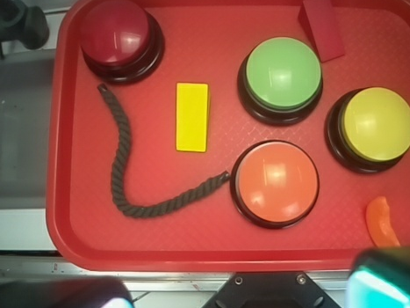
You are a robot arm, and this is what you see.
* **grip width for the yellow wedge @ [192, 115]:** 3 cm
* **the yellow wedge @ [192, 115] tip-to-tip length:** 7 cm
* **width of the pale green button @ [281, 74]:** 7 cm
